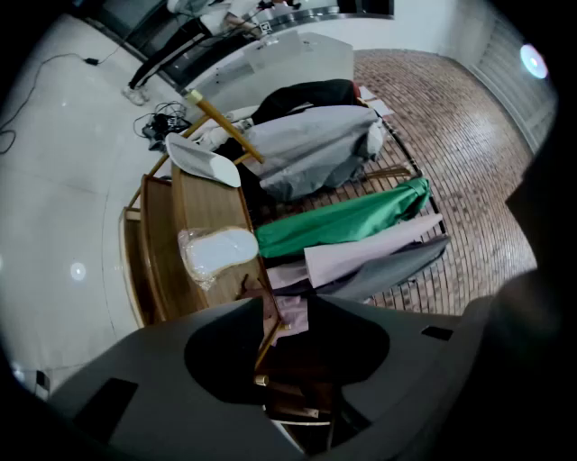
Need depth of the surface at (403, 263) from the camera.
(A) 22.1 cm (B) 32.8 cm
(B) 32.8 cm
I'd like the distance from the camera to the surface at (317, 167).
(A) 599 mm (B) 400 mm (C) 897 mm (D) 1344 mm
(A) 599 mm
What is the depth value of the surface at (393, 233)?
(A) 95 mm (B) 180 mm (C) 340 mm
(C) 340 mm
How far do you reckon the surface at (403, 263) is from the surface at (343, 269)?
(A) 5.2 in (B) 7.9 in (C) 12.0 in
(B) 7.9 in
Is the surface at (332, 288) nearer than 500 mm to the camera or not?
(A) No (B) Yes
(B) Yes
